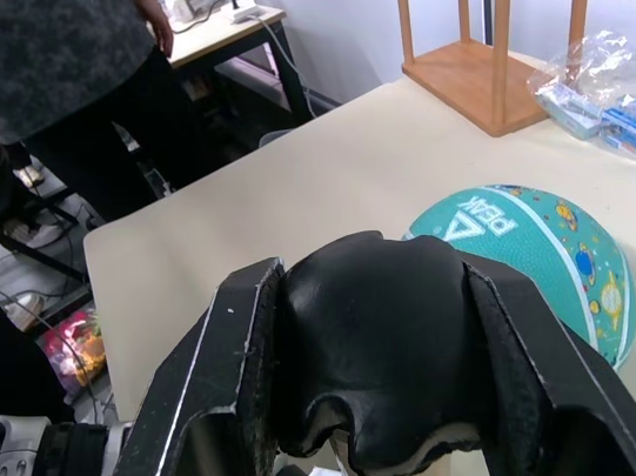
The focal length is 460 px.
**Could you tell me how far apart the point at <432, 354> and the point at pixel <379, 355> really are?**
0.8 cm

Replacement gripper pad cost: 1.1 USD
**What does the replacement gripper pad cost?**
1.1 USD

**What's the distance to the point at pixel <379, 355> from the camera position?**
6.9 cm

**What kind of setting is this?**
It is an indoor workspace with tables and cables.

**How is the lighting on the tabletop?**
The tabletop is evenly and brightly lit.

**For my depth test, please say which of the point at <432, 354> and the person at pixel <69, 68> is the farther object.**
the person at pixel <69, 68>

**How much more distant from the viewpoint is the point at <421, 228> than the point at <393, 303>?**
26.0 cm

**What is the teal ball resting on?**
The pale tabletop

